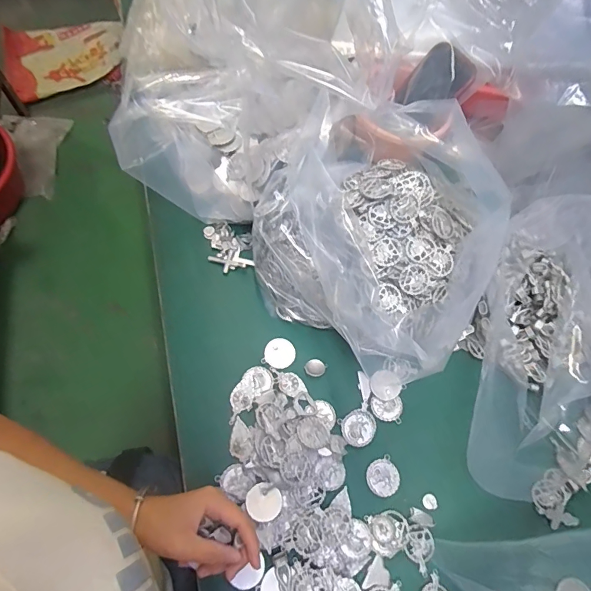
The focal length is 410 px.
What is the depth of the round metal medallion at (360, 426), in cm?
47.6
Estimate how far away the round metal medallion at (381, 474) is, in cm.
45.6
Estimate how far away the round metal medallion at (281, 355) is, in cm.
50.9
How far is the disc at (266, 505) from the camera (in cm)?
42.4
